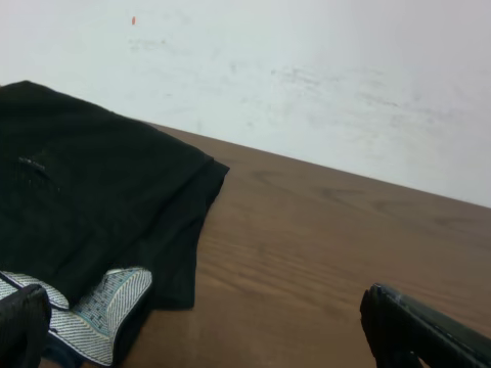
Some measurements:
The black cloth at pixel [45, 183] lies to the gripper's left.
The black cloth at pixel [45, 183] lies ahead of the gripper tips, along the gripper axis, by 18.2 cm.
